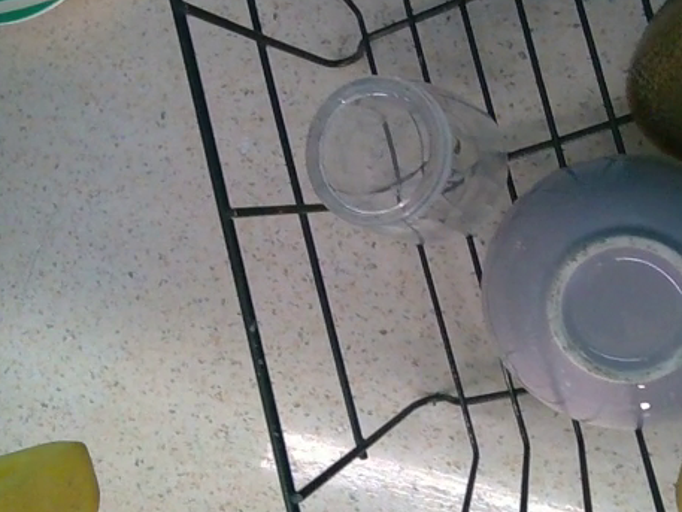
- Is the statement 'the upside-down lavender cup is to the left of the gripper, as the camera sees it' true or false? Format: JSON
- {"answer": "false"}
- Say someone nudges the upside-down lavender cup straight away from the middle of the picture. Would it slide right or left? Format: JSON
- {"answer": "right"}
